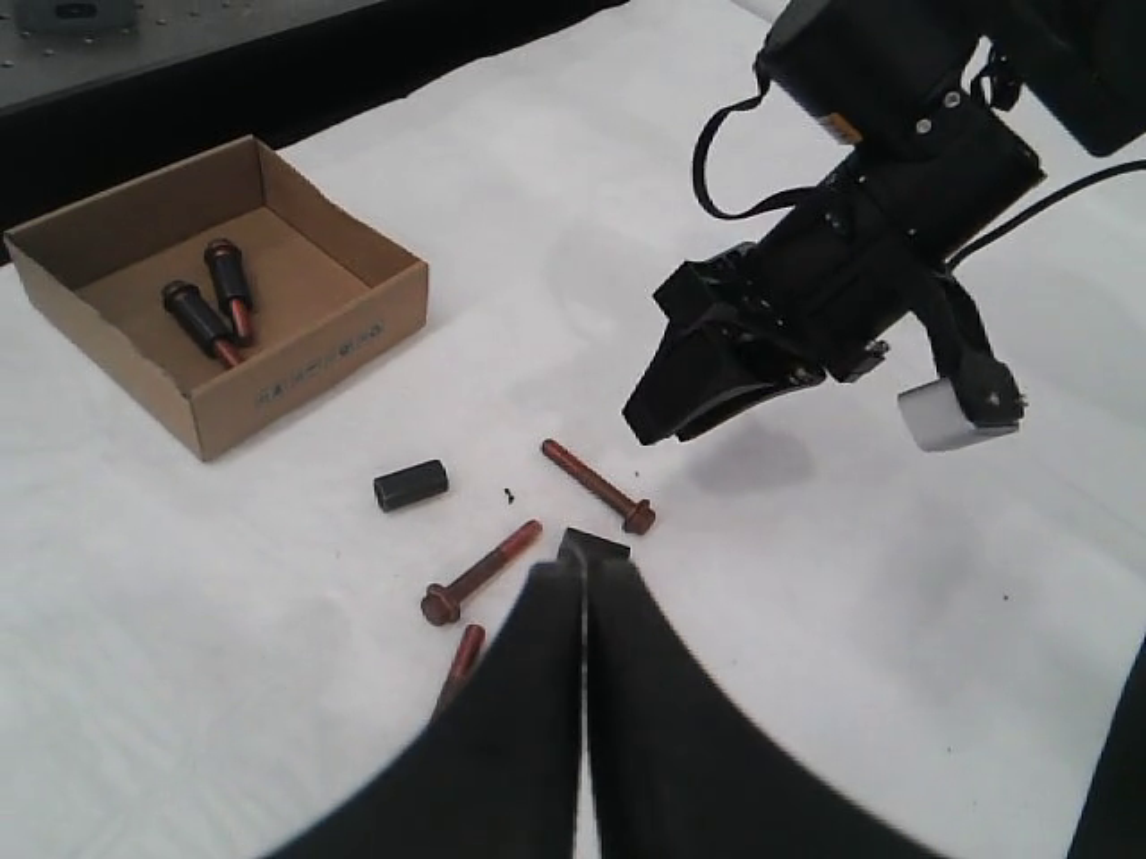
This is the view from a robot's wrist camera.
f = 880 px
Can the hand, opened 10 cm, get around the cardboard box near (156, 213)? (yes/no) no
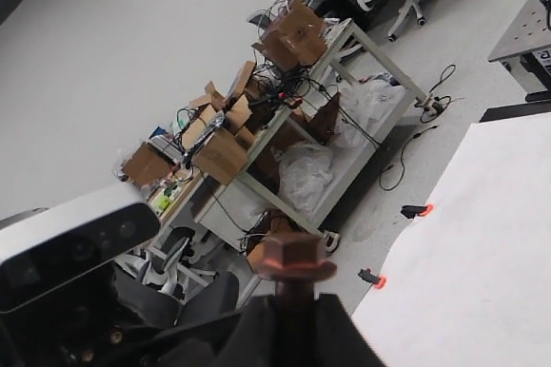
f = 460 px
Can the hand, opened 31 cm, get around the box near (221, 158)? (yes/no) yes
